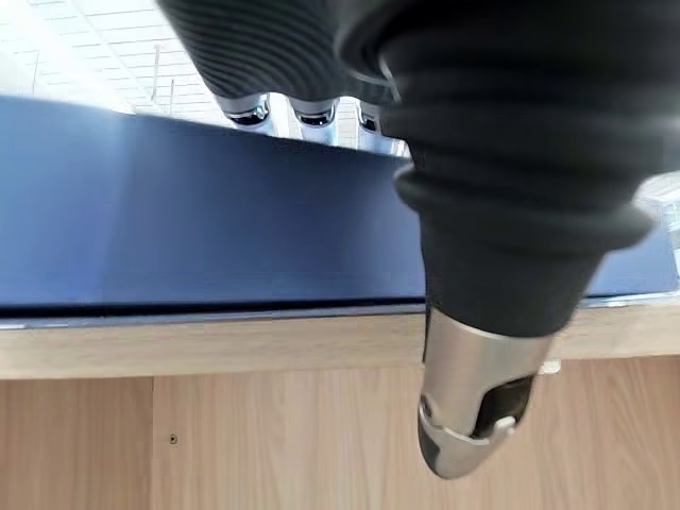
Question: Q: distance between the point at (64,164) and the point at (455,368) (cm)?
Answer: ~10.6cm

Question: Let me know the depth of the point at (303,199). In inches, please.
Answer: ~3.7in

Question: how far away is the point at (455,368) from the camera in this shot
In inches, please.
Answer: ~2.9in

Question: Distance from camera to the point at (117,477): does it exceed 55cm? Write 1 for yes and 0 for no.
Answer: 0

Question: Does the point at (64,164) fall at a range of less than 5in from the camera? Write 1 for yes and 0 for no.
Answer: 1

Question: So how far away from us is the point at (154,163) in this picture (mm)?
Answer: ~87mm

